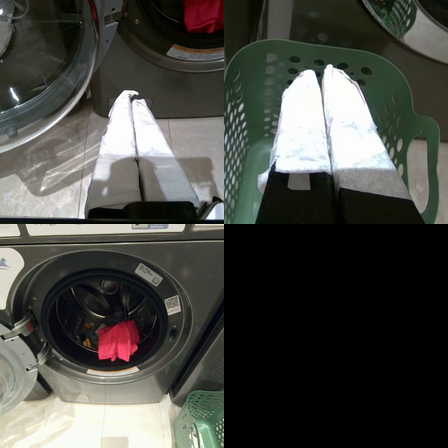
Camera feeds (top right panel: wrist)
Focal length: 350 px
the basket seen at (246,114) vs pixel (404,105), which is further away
The basket seen at (246,114)

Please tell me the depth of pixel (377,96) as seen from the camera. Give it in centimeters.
Around 59.7 cm

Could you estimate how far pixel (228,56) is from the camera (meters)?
Around 0.655 m

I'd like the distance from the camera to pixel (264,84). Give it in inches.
Around 23.6 in

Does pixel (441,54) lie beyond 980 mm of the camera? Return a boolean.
False

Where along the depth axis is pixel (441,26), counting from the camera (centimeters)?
Around 50.5 cm

